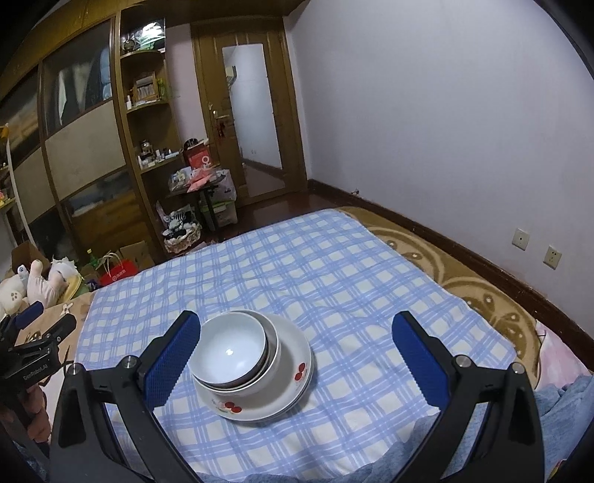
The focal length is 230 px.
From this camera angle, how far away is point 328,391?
10.75 inches

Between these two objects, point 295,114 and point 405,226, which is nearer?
point 405,226

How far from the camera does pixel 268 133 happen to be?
2.193m

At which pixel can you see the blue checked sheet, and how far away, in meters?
[335,282], 0.458 meters

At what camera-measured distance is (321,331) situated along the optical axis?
1.163 ft

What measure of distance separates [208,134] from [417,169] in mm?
1706

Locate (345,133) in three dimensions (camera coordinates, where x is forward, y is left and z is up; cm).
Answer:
(164.2, -39.1, 89.8)

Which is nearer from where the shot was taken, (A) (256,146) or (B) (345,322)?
(B) (345,322)

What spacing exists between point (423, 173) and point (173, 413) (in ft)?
4.834

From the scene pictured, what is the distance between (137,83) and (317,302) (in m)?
1.836

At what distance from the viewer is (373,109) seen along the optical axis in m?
1.280

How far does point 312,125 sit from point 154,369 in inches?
91.02

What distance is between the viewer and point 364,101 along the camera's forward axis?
4.279ft

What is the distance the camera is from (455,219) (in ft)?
3.444

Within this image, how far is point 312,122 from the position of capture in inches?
78.41

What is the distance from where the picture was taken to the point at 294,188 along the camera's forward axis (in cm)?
241.3

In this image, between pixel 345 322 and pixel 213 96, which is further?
pixel 213 96

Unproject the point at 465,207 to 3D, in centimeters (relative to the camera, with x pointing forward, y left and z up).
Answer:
(96.1, -89.6, 20.8)
